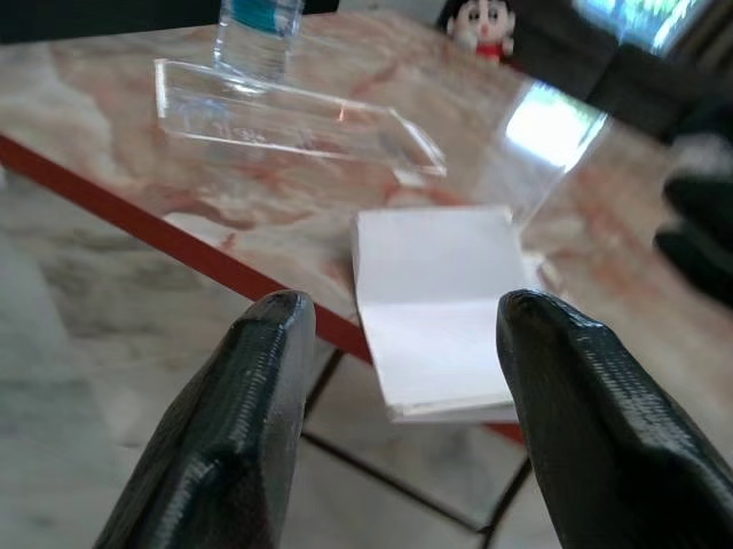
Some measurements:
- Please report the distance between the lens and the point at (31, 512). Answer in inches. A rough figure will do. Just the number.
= 30
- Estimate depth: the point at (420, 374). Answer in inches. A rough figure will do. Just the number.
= 8
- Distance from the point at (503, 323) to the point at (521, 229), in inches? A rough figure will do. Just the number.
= 10
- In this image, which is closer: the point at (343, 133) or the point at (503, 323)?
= point at (503, 323)
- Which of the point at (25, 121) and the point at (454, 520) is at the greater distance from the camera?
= point at (454, 520)
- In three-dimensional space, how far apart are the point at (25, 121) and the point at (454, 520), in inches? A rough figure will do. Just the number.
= 37
